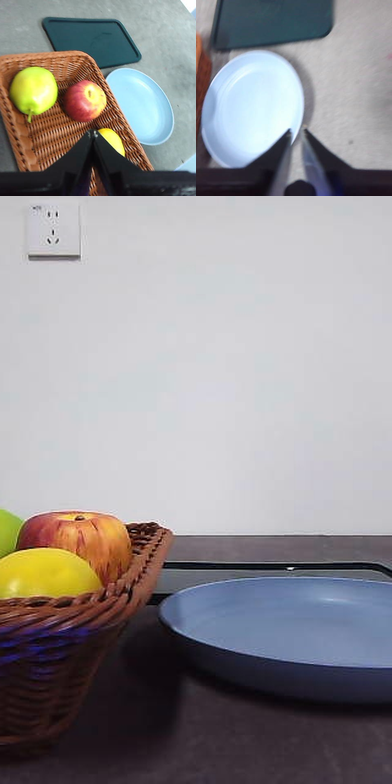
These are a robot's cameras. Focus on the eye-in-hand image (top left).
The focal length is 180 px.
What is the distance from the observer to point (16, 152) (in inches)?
9.27

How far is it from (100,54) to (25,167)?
346 millimetres

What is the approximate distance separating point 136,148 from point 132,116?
0.404ft

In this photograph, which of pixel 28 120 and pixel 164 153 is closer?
pixel 28 120

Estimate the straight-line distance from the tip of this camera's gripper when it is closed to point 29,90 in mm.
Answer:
169

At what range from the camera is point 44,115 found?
0.332 meters

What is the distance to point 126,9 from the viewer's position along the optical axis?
26.50 inches

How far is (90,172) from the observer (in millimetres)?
111

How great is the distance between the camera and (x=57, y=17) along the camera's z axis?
478 mm

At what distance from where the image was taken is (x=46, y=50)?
16.49 inches

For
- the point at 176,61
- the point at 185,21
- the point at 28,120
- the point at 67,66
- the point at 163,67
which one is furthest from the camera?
the point at 185,21

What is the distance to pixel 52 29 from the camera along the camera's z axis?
1.489ft

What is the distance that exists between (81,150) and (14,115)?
0.194m

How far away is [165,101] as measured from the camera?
19.90 inches

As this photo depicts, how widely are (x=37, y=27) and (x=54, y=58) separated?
0.487 feet

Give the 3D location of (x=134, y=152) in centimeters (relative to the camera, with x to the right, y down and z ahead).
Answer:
(6.4, 9.7, 33.3)

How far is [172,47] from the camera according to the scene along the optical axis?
69.9cm

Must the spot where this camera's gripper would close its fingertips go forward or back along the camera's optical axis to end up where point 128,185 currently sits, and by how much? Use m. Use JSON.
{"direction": "back", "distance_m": 0.080}

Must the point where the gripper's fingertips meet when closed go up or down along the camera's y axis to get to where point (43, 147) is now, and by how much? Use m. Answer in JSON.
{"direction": "down", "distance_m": 0.054}

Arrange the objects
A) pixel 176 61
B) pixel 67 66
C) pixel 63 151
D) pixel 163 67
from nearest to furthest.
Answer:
pixel 63 151 < pixel 67 66 < pixel 163 67 < pixel 176 61

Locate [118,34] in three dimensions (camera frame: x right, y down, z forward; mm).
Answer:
(62, -194, 573)

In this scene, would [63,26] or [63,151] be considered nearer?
[63,151]

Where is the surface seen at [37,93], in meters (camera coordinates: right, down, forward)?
(-0.088, -0.007, 0.270)

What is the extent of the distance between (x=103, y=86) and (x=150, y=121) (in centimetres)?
17.5

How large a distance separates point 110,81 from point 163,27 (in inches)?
17.31

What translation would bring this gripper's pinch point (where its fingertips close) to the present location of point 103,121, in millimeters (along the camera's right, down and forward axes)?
(14, 18, 231)

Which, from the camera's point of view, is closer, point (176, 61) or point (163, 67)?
point (163, 67)
